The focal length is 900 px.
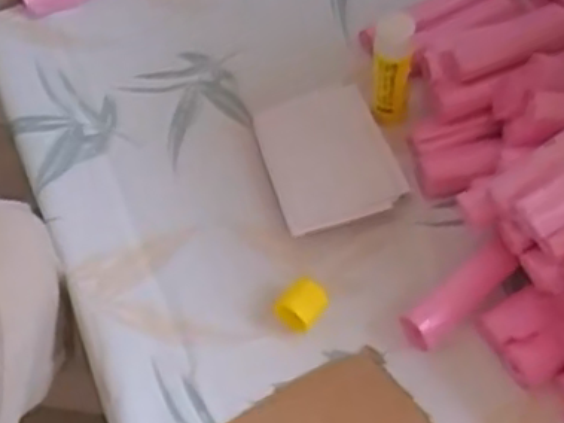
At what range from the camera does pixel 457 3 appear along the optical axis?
29.65 inches

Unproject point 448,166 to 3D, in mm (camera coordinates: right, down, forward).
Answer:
(127, -35, 688)

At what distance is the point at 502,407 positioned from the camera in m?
0.60

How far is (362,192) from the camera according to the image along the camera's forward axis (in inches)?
26.83

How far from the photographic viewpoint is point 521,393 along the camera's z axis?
60.3 centimetres

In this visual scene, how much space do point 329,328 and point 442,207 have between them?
134 mm

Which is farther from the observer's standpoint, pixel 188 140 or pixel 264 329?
pixel 188 140

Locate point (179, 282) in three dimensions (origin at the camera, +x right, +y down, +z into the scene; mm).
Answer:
(-75, 51, 654)

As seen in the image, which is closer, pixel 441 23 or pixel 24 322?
pixel 24 322

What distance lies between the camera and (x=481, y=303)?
0.63m

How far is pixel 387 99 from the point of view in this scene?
0.69m

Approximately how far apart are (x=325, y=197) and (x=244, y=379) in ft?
0.50

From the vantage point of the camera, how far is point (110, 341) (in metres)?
0.63

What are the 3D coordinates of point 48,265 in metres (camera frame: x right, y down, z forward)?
(-0.169, 0.039, 0.653)

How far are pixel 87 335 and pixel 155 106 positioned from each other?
0.21 meters

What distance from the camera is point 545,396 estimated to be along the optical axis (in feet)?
1.97

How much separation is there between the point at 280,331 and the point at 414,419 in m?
0.11

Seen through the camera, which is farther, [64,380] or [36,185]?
[64,380]

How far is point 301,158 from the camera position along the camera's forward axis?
698 millimetres

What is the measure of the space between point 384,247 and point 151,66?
0.837ft

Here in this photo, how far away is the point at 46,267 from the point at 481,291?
1.020ft

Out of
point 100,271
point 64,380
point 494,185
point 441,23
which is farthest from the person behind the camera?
point 64,380

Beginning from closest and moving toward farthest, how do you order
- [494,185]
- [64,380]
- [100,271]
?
[494,185], [100,271], [64,380]
